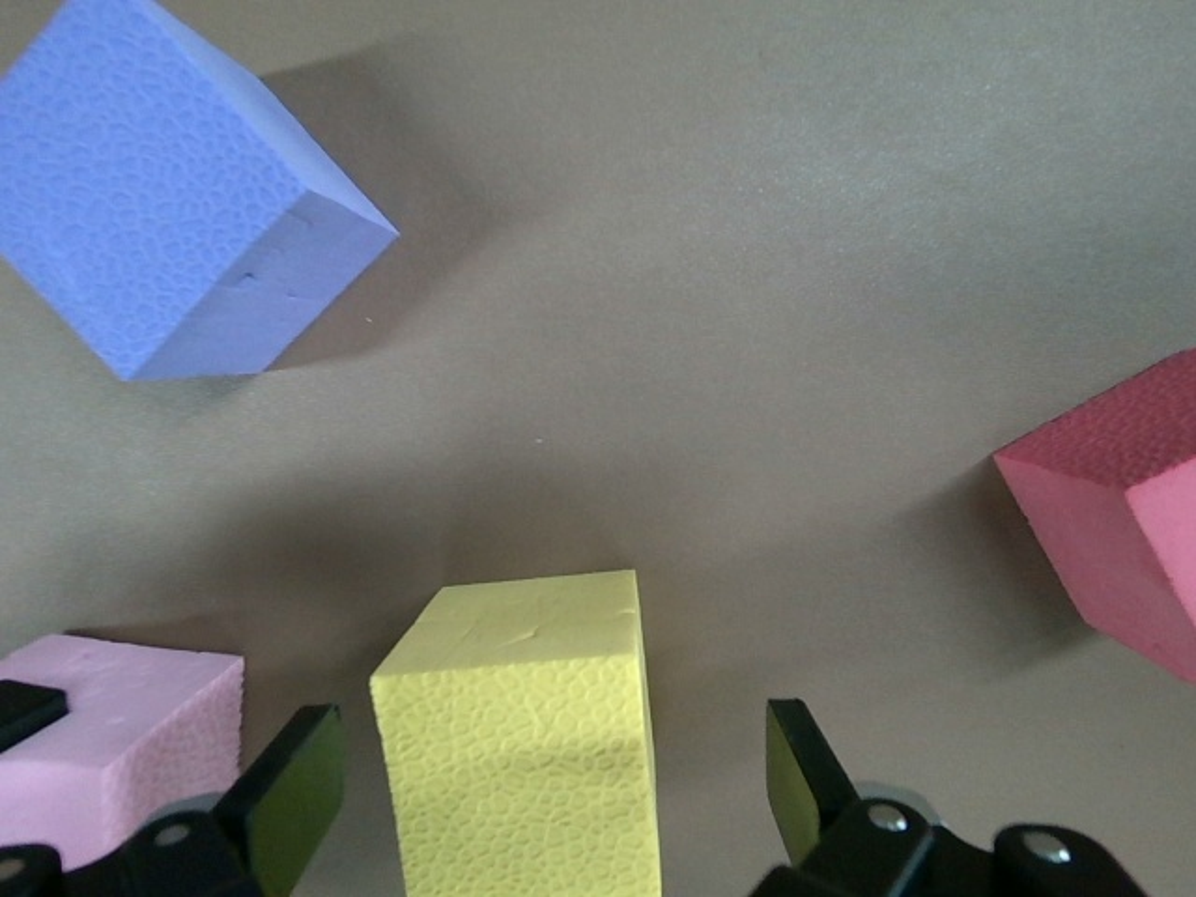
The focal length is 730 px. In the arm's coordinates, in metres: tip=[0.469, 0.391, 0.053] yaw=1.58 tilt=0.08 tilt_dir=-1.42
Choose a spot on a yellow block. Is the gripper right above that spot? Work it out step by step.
Yellow block: at (524, 727)
Going straight down, the gripper lands at: (554, 714)
Error right in the picture ≈ -0.006 m
Error up in the picture ≈ -0.001 m
Picture right, in the arm's axes = (cos(yaw), sin(yaw)) = (cos(1.58), sin(1.58)) = (-0.009, 1.000)
Picture up, in the arm's axes = (-sin(yaw), cos(yaw)) = (-1.000, -0.009)
Move = error right · picture right + error up · picture up = -0.006 · (-0.009, 1.000) + (-0.001) · (-1.000, -0.009) = (0.001, -0.006) m
Goal = tip + move = (0.469, 0.391) + (0.001, -0.006) = (0.470, 0.385) m
Distance to move = √(0.001² + (-0.006)²) = 0.006 m
Lined up (within 0.02 m)? 0.006 < 0.02, so yes
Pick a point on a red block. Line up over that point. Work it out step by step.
Red block: at (1122, 507)
Going straight down, the gripper lands at: (554, 714)
Error right in the picture ≈ 0.126 m
Error up in the picture ≈ 0.046 m
Picture right, in the arm's axes = (cos(yaw), sin(yaw)) = (cos(1.58), sin(1.58)) = (-0.009, 1.000)
Picture up, in the arm's axes = (-sin(yaw), cos(yaw)) = (-1.000, -0.009)
Move = error right · picture right + error up · picture up = 0.126 · (-0.009, 1.000) + 0.046 · (-1.000, -0.009) = (-0.047, 0.126) m
Goal = tip + move = (0.469, 0.391) + (-0.047, 0.126) = (0.422, 0.517) m
Distance to move = √((-0.047)² + 0.126²) = 0.134 m
Already lined up (within 0.02 m)? 0.134 ≥ 0.02, so no
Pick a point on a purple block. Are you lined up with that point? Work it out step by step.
Purple block: at (178, 187)
Going straight down, the gripper lands at: (554, 714)
Error right in the picture ≈ -0.075 m
Error up in the picture ≈ 0.117 m
Picture right, in the arm's axes = (cos(yaw), sin(yaw)) = (cos(1.58), sin(1.58)) = (-0.009, 1.000)
Picture up, in the arm's axes = (-sin(yaw), cos(yaw)) = (-1.000, -0.009)
Move = error right · picture right + error up · picture up = -0.075 · (-0.009, 1.000) + 0.117 · (-1.000, -0.009) = (-0.116, -0.076) m
Goal = tip + move = (0.469, 0.391) + (-0.116, -0.076) = (0.353, 0.315) m
Distance to move = √((-0.116)² + (-0.076)²) = 0.139 m
Lined up (within 0.02 m)? 0.139 ≥ 0.02, so no
